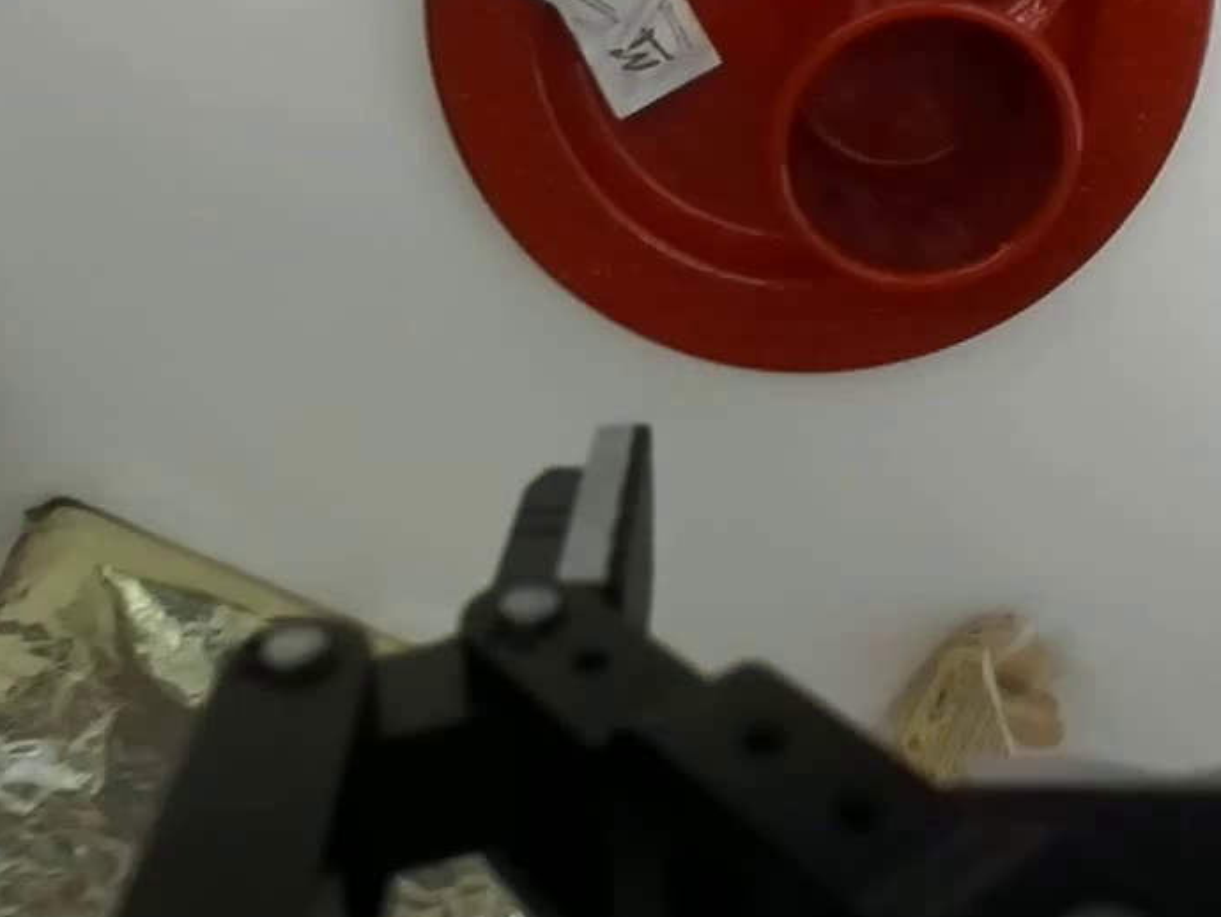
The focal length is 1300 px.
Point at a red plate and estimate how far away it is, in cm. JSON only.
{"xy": [634, 199], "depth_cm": 48.3}
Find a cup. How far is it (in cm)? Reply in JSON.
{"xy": [924, 110], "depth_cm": 46.1}
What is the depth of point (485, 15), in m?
0.442
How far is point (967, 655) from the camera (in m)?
0.560
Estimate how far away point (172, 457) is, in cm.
54.7
